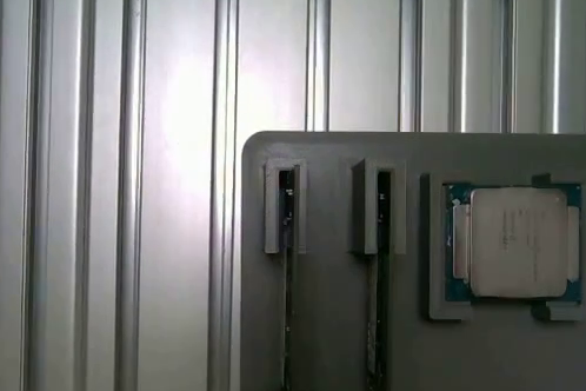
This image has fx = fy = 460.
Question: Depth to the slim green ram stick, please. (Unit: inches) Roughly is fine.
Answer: Somewhere near 7 in.

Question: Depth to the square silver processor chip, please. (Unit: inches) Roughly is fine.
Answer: The square silver processor chip sits about 7 in away.

